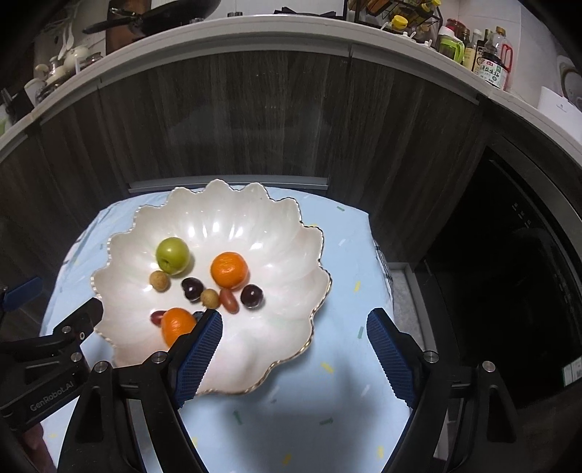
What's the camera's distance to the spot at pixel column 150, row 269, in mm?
270 millimeters

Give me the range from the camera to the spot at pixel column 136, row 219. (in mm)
262 millimeters

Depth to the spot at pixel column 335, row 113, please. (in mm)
410 millimeters

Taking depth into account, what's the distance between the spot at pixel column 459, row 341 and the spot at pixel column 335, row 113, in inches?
27.2 inches

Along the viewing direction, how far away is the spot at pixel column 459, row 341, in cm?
48.9 centimeters

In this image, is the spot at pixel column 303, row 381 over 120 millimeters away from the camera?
yes

